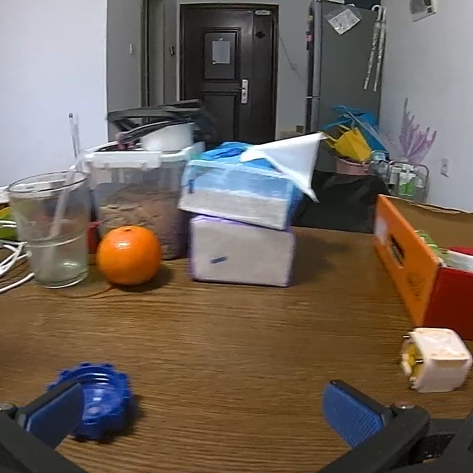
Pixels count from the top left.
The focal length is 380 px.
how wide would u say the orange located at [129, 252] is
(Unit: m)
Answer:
around 0.063 meters
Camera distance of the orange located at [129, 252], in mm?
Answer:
around 346 millimeters
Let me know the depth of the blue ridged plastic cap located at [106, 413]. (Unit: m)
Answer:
around 0.203 meters
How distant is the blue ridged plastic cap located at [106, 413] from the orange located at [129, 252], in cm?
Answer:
around 17.9 centimeters
